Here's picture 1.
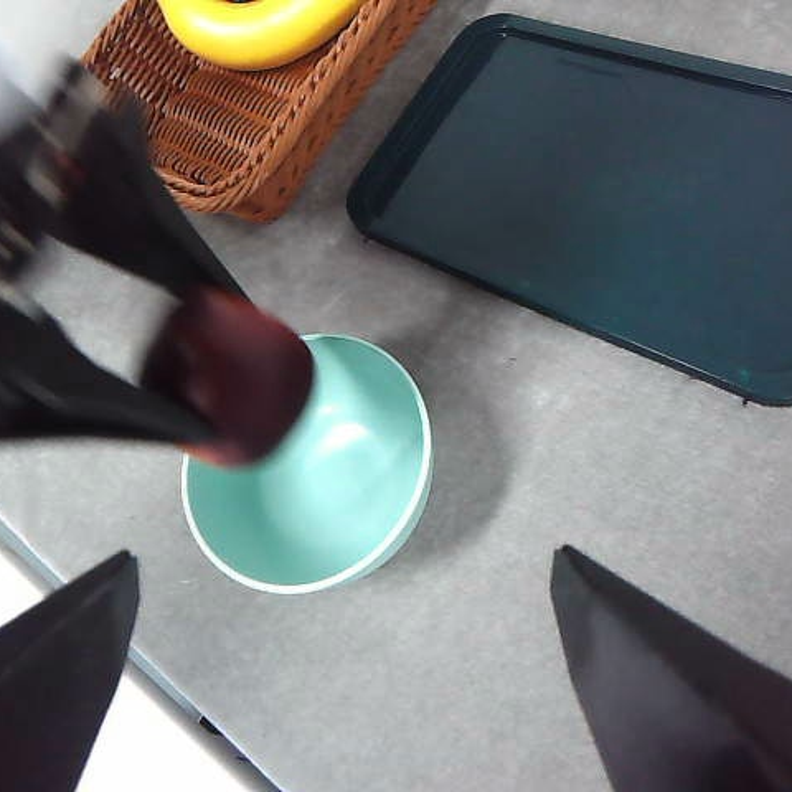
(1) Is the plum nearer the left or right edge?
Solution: Left
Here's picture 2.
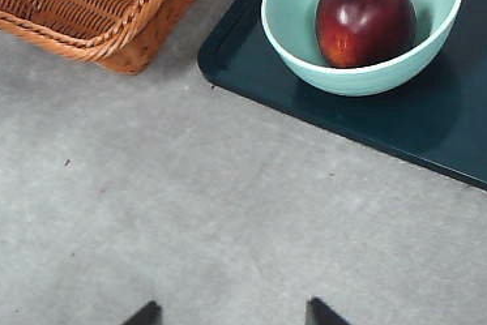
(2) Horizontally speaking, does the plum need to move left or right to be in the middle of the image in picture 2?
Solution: Left
